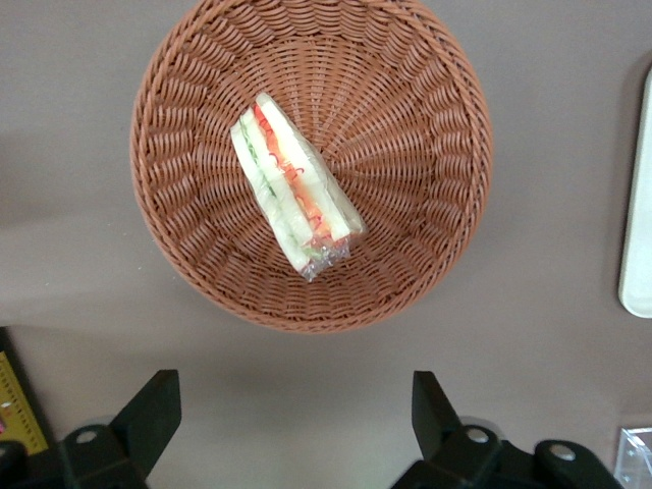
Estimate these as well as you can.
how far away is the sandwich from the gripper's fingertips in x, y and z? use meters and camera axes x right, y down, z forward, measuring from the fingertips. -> (-0.013, -0.097, 0.119)
